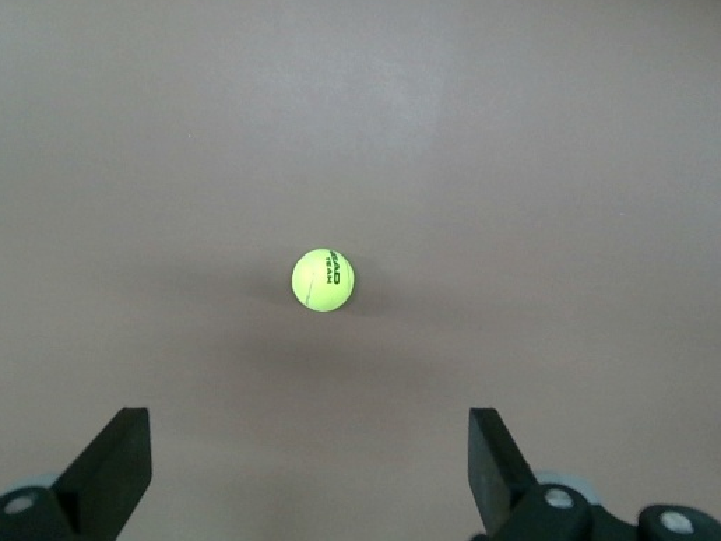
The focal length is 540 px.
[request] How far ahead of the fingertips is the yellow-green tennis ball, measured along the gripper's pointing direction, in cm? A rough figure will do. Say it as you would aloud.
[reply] thirty-nine centimetres
